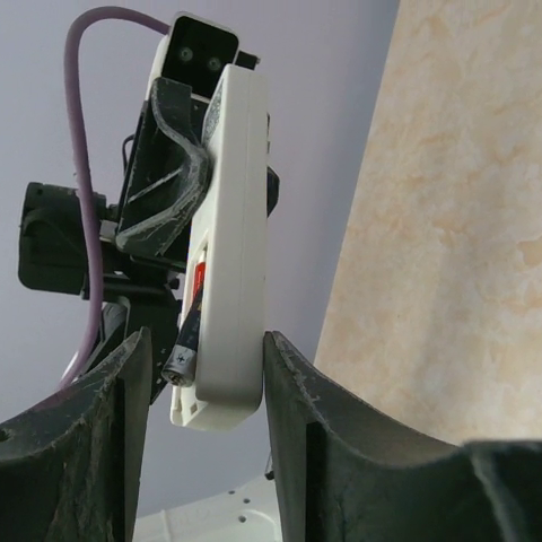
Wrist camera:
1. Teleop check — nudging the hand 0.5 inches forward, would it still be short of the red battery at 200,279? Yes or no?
Yes.
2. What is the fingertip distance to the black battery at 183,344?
Looks like 8 millimeters.
